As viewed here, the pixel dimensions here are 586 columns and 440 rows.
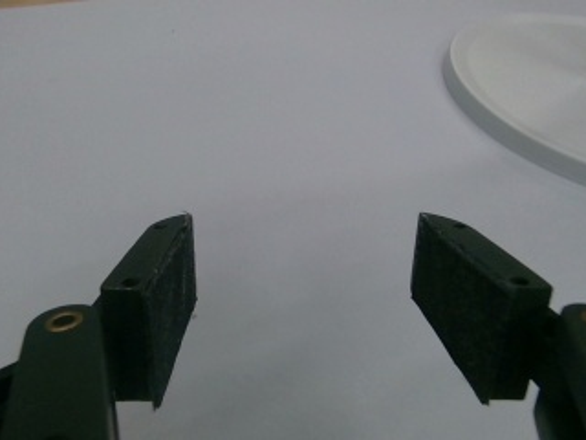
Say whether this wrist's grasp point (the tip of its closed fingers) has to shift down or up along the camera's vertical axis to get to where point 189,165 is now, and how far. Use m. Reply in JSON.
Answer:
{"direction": "up", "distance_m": 0.035}

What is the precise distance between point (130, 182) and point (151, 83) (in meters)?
0.093

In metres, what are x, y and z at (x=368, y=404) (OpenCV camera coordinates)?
(0.025, 0.062, 0.136)

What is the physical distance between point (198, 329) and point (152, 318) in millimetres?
82

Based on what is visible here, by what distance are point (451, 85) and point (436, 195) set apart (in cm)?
10.4

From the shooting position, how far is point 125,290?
0.065 meters

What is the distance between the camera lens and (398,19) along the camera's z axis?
1.124ft

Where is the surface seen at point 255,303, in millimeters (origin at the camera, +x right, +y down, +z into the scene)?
(-15, 33, 156)

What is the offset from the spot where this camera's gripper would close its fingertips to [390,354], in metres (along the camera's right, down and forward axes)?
(0.034, 0.043, 0.035)

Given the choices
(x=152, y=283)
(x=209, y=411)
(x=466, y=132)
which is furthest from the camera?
(x=466, y=132)

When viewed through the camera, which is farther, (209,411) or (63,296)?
(63,296)

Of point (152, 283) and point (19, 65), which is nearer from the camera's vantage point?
point (152, 283)

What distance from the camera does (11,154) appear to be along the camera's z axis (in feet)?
0.653

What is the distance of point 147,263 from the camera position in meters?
0.075

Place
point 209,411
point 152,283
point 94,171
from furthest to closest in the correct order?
point 94,171 → point 209,411 → point 152,283

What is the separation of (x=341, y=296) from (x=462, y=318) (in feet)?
0.266

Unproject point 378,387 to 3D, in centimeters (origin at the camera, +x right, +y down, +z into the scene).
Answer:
(2.9, 5.8, 14.0)

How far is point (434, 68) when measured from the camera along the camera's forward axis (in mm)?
291

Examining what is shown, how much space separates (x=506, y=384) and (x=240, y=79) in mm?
237

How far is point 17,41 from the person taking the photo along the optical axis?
277mm

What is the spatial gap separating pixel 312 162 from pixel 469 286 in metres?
0.142

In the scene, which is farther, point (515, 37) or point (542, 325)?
point (515, 37)

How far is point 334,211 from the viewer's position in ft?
0.631

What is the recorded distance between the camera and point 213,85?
25.6 centimetres

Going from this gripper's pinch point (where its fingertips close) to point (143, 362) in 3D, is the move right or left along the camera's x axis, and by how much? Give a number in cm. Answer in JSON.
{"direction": "left", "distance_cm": 2.8}

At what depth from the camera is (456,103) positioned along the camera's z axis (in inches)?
10.31

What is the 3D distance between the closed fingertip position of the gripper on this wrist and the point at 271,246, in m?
0.064
